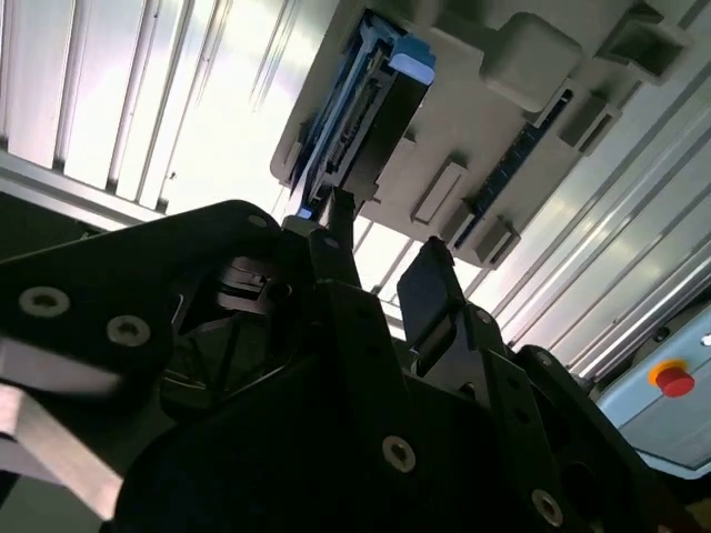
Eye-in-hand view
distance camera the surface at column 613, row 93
31.2 centimetres.
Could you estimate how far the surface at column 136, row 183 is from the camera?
35.0 centimetres.
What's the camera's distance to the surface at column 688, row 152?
34.6 centimetres.
